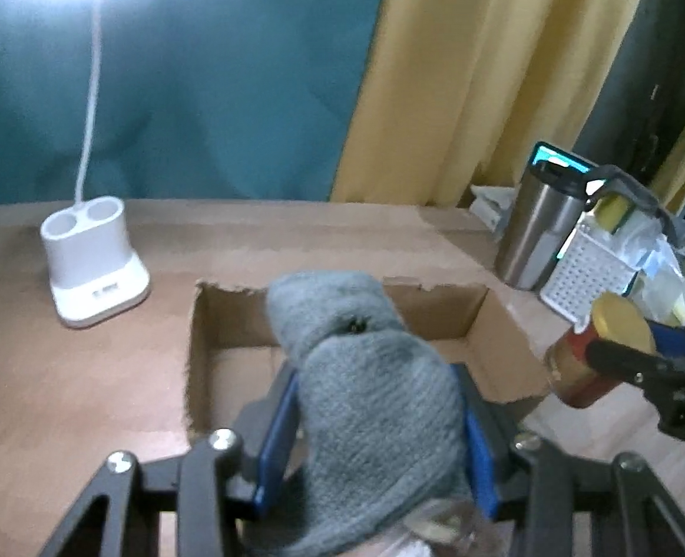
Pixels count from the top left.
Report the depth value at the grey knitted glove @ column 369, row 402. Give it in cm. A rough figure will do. That's 9cm.
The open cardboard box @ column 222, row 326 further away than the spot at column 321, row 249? No.
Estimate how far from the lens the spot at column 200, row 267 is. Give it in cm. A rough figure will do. Close to 37cm.
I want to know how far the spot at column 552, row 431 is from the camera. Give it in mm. I'd estimate 273mm.
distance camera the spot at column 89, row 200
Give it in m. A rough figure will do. It's roughly 0.42m from the lens.
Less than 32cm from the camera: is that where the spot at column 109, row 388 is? Yes.
